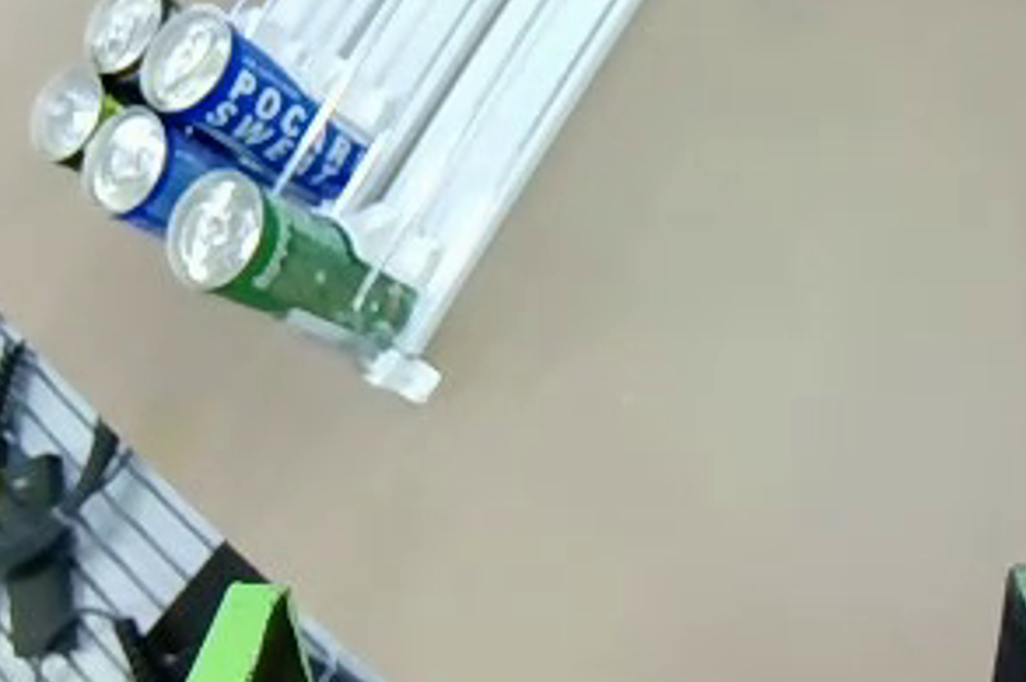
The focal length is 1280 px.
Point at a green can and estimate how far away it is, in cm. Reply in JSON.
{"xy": [253, 250], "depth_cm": 50.9}
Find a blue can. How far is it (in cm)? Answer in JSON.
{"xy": [138, 169], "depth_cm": 54.1}
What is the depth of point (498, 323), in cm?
62.0
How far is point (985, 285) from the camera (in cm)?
55.0
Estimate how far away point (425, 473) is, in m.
0.607
